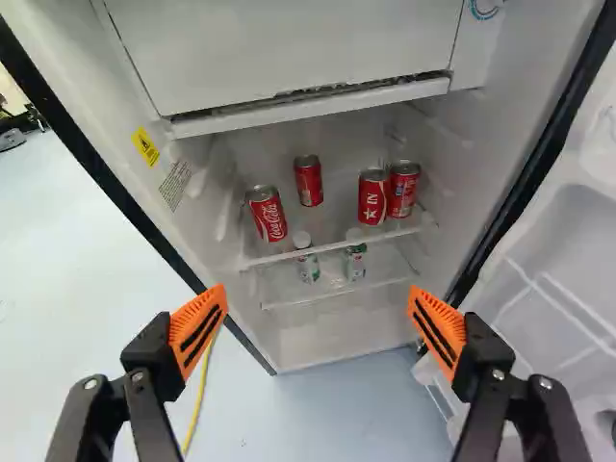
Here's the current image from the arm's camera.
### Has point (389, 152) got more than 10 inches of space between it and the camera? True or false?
true

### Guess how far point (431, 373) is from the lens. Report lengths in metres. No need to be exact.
0.52 metres

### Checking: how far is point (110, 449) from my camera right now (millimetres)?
93 millimetres

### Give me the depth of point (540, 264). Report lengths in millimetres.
226 millimetres

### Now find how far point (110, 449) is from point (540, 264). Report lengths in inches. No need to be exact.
14 inches

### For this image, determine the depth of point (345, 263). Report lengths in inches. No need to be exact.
22 inches

